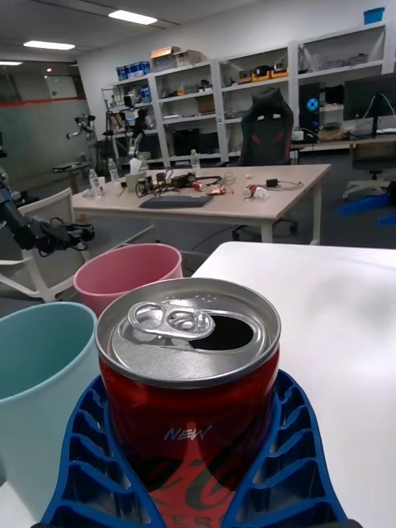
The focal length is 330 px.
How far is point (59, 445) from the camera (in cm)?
32.3
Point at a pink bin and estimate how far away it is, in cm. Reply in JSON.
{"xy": [98, 283], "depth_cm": 53.7}
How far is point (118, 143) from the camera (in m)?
7.31
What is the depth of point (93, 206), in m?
2.19
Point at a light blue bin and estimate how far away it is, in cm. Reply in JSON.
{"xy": [44, 364], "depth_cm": 44.2}
